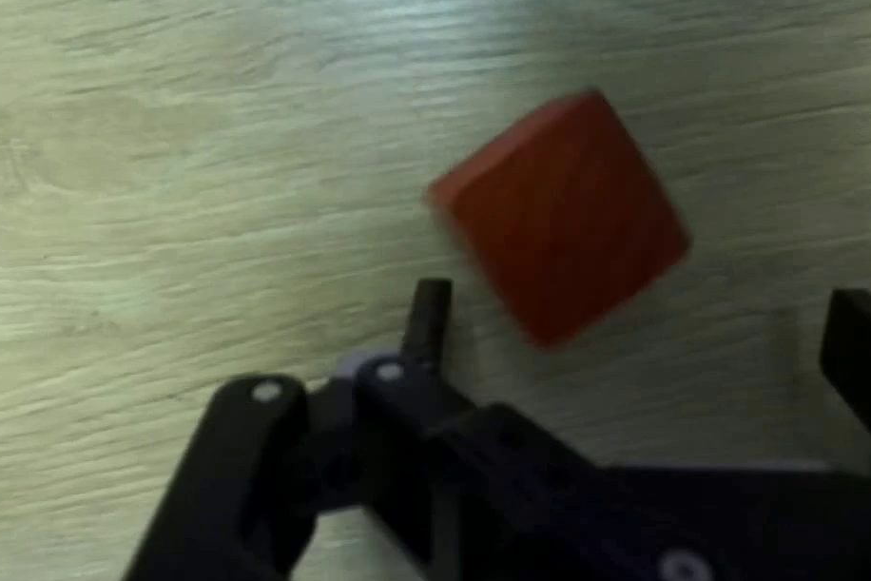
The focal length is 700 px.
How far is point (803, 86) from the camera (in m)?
0.17
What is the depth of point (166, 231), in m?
0.17
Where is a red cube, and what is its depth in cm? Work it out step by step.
Pixel: (570, 224)
Endpoints: (484, 273), (646, 159)
Apparent size = √((646 − 484)² + (273 − 159)²) = 198 px
Actual size ≈ 4.3 cm
Depth = focal length × actual size / apparent size = 700 × 4.3 / 198 = 15.2 cm
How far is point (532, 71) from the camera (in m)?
0.17
